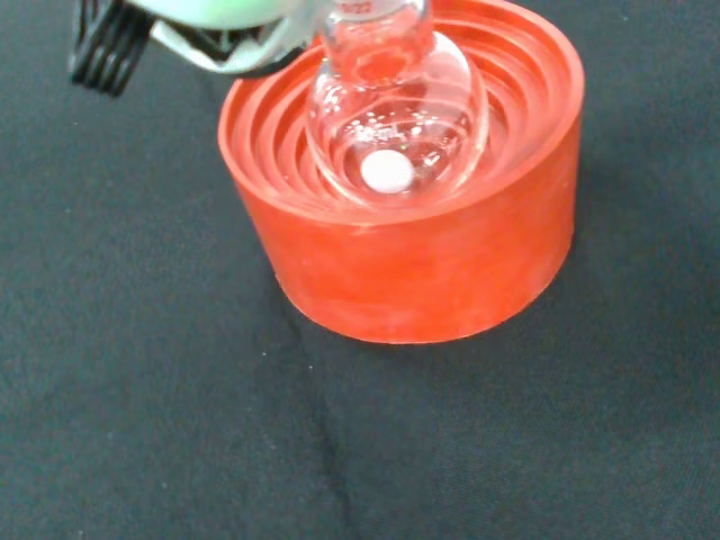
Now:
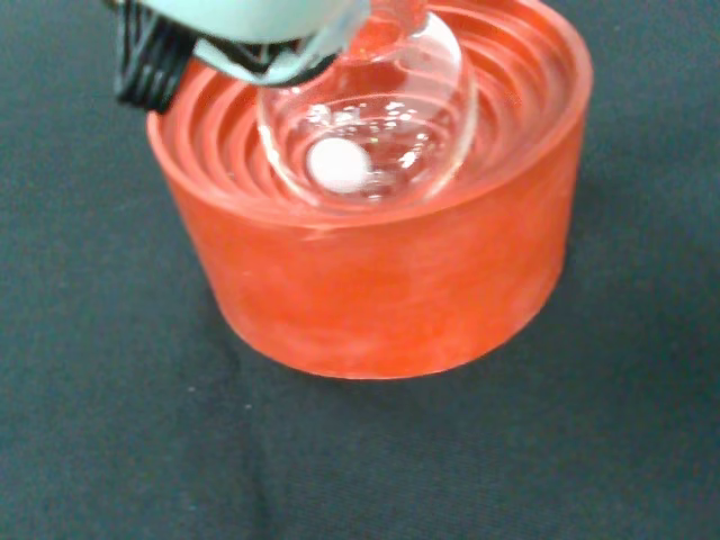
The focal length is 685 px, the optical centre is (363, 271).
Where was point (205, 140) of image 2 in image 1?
[263, 148]
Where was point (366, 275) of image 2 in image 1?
[405, 260]
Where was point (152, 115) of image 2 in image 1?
[220, 129]
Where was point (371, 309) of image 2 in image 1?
[410, 287]
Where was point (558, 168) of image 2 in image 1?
[560, 167]
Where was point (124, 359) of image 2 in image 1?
[206, 331]
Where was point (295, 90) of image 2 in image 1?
[341, 108]
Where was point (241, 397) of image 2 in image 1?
[304, 360]
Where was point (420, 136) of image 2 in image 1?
[442, 138]
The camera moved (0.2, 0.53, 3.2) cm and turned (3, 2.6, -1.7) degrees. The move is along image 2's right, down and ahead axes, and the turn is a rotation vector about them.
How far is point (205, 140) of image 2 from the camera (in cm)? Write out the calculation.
Match in image 1: (263, 148)
Lens distortion: small
Without the rotation = (263, 148) rotated by (-3, -2.6, 1.7) degrees = (235, 181)
Parallax in y = 181 - 140 = 41 px
Pixels from centre = 181 - 271 = -90 px
Depth = (focal length * move down - pixels from centre * move ahead) / parallax = (685 * 0.53 - (-90) * 3.2) / 41 = (363.05 - (-288)) / 41 = 651.05 / 41 = 15.9 cm
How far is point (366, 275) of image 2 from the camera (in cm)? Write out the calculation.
Match in image 1: (405, 260)
Lens distortion: small
Without the rotation = (405, 260) rotated by (-3, -2.6, 1.7) degrees = (374, 297)
Parallax in y = 297 - 275 = 22 px
Pixels from centre = 297 - 271 = 26 px
Depth = (focal length * move down - pixels from centre * move ahead) / parallax = (685 * 0.53 - 26 * 3.2) / 22 = (363.05 - 83.2) / 22 = 279.85 / 22 = 12.7 cm
